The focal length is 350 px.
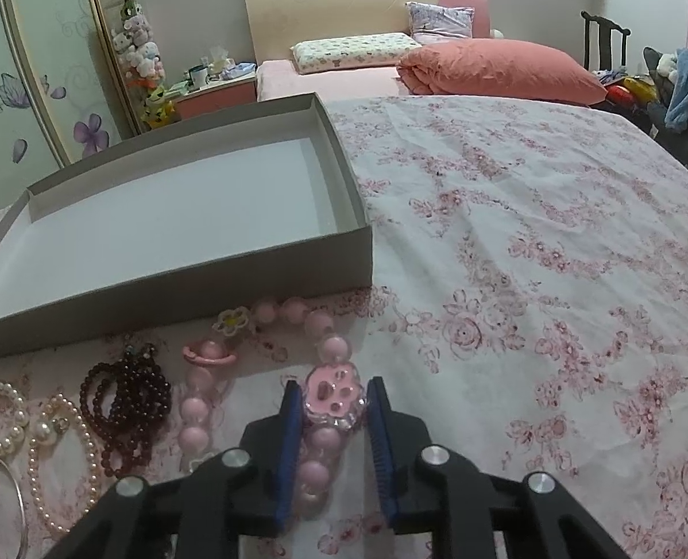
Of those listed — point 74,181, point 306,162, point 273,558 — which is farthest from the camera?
point 74,181

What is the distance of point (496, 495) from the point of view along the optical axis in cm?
6.1

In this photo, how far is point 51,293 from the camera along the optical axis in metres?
0.18

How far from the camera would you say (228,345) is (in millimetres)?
148

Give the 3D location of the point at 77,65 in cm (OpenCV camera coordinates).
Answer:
(-136.2, -116.0, 118.3)

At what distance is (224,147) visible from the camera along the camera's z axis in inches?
11.23

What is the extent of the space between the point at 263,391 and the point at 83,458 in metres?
0.09

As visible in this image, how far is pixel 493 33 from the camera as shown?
5.794 feet

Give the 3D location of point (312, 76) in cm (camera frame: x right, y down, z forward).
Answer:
(-14.0, -95.9, 146.5)

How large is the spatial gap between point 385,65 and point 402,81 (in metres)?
0.29

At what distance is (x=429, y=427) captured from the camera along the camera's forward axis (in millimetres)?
117

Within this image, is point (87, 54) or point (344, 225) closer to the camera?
point (344, 225)

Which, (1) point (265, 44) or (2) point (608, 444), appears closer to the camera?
(2) point (608, 444)

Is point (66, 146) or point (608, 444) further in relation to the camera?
point (66, 146)

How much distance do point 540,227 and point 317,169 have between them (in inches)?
6.07

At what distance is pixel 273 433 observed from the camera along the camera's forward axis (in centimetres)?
8.4

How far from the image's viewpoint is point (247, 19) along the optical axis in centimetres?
161.1

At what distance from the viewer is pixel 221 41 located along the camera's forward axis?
5.473 feet

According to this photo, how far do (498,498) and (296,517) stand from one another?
0.229 ft

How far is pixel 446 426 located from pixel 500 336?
48 millimetres

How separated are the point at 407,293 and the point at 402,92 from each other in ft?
4.39

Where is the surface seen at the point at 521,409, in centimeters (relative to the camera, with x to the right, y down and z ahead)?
(6.9, 4.9, 11.7)

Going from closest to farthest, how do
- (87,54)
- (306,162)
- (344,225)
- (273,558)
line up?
(273,558) → (344,225) → (306,162) → (87,54)
